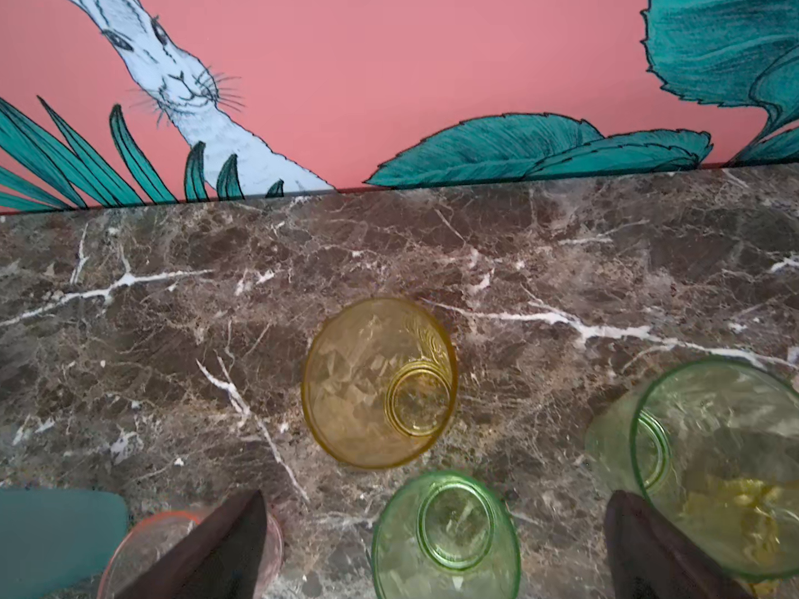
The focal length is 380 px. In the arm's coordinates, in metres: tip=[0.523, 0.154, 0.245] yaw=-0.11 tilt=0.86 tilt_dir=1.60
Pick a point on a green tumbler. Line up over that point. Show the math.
Green tumbler: at (445, 543)
Spot straight below the gripper: (473, 478)
Gap right in the image: about -0.023 m
Gap up in the image: about -0.043 m
Image right, in the arm's axes = (cos(yaw), sin(yaw)) = (cos(-0.11), sin(-0.11)) = (0.994, -0.110)
Image up, in the arm's axes = (-sin(yaw), cos(yaw)) = (0.110, 0.994)
Move = gap right * image right + gap up * image up = -0.023 * (0.994, -0.110) + (-0.043) * (0.110, 0.994) = (-0.028, -0.040) m
Target = tip + move = (0.523, 0.154) + (-0.028, -0.040) = (0.495, 0.114) m
Distance to move = sqrt((-0.028)^2 + (-0.040)^2) = 0.049 m
Lined up before the move (within 0.02 m)? 0.049 >= 0.02, so no
